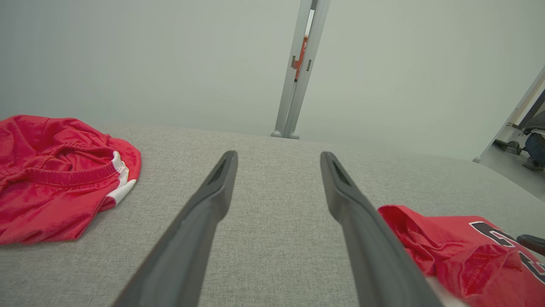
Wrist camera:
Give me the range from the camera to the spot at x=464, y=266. 175 mm
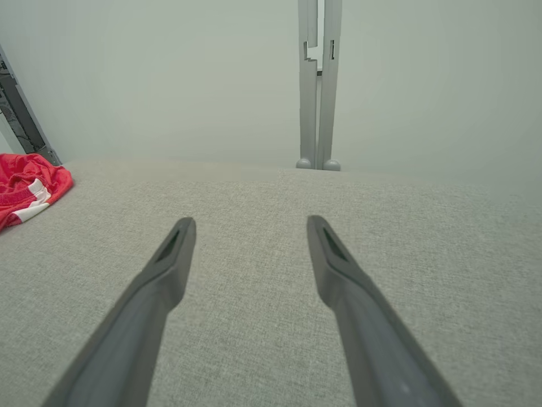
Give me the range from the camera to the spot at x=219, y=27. 603 mm
